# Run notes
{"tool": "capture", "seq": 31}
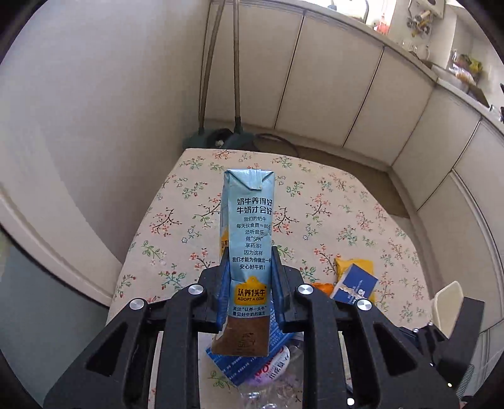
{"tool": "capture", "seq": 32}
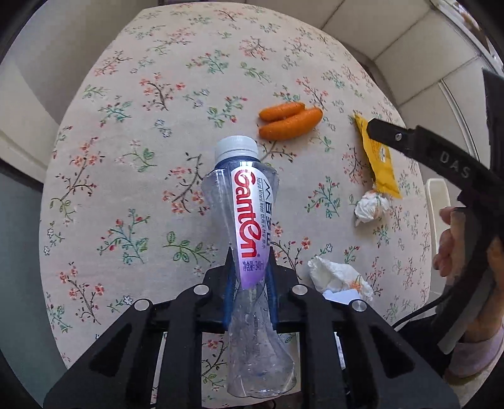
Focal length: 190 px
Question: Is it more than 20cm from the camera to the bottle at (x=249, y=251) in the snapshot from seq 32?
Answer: no

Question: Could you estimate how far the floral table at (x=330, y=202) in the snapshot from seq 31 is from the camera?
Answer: around 39.3cm

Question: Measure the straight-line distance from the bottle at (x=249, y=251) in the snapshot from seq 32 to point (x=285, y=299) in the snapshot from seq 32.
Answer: around 2.9cm

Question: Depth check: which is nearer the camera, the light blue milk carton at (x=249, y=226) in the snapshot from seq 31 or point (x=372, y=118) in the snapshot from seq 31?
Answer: the light blue milk carton at (x=249, y=226) in the snapshot from seq 31

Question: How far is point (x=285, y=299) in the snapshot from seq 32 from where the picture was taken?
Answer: around 7.1cm

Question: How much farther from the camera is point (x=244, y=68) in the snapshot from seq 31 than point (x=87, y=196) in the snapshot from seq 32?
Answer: 58.3cm

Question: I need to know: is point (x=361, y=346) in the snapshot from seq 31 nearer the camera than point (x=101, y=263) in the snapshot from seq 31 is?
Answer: yes

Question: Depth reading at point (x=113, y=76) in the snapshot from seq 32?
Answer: around 15.0cm

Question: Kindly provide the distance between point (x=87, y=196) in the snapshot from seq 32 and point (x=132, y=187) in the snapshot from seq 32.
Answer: around 4.9cm

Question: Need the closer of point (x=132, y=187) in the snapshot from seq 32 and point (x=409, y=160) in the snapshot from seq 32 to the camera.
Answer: point (x=132, y=187) in the snapshot from seq 32

